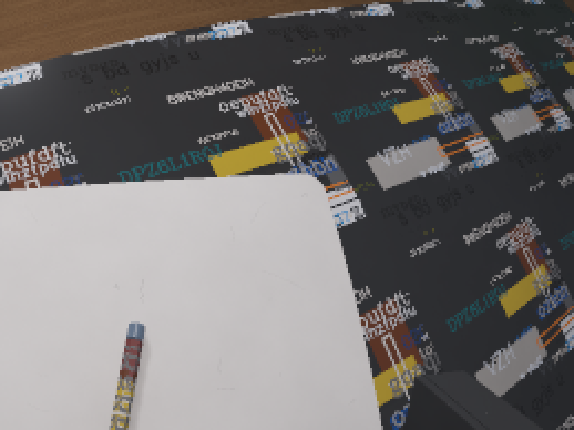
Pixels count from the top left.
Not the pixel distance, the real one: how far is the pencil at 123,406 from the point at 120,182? 143 mm
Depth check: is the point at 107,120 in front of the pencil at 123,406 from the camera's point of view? no
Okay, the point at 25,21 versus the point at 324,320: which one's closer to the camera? the point at 324,320
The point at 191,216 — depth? 328 mm
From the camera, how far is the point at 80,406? 252 mm
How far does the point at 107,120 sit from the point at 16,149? 67 mm
